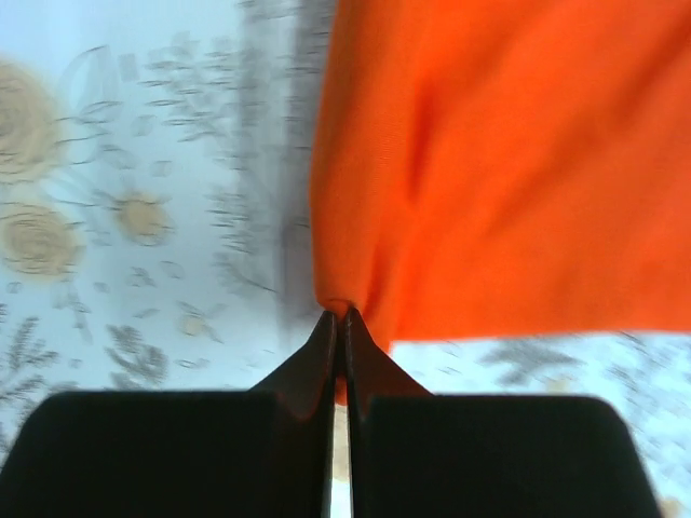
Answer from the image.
pixel (x=296, y=94) distance to camera: 6.1 in
pixel (x=649, y=140) camera range: 7.4 in
more remote of pixel (x=114, y=101) and pixel (x=181, y=328): pixel (x=181, y=328)
camera range to pixel (x=1, y=414): 6.8 in
closer one (pixel (x=274, y=91), pixel (x=120, y=435)): pixel (x=120, y=435)
